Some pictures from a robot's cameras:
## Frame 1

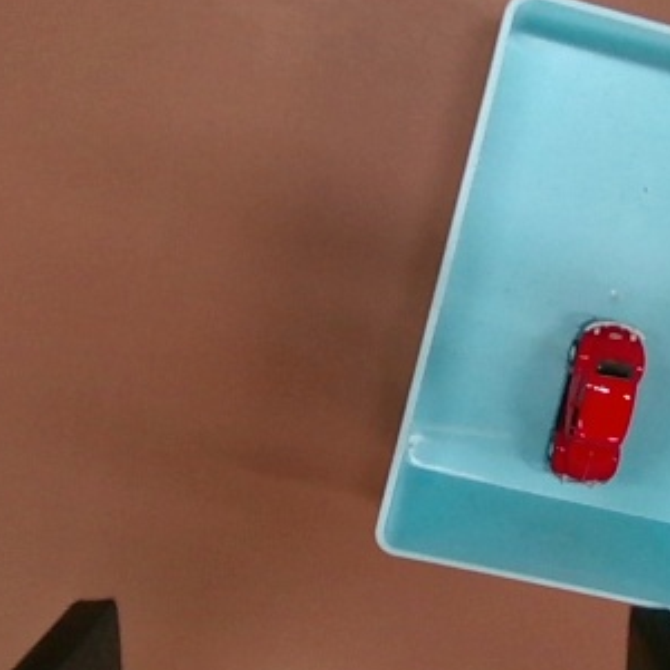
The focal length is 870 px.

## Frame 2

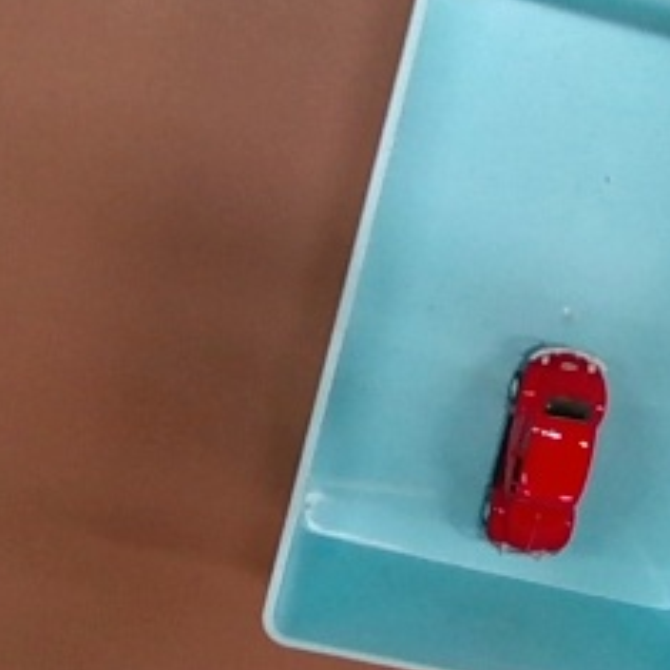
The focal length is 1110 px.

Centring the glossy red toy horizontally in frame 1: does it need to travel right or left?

left

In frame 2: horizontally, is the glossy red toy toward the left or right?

right

